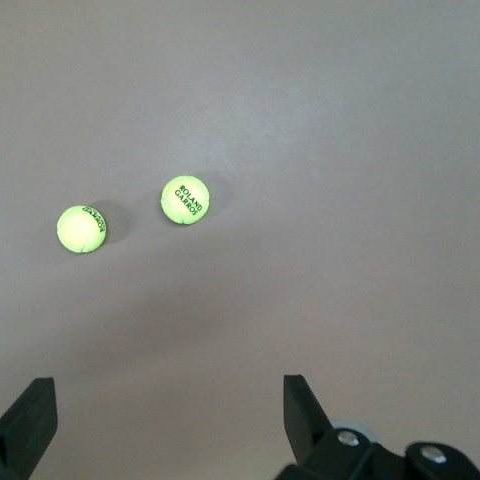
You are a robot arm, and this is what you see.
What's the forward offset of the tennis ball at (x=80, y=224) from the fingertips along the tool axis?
37.5cm
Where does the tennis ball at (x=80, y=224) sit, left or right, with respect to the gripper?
left
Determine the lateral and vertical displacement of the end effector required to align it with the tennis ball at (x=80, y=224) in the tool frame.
left 14.3cm and up 4.0cm
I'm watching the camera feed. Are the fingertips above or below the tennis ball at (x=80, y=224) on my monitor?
below
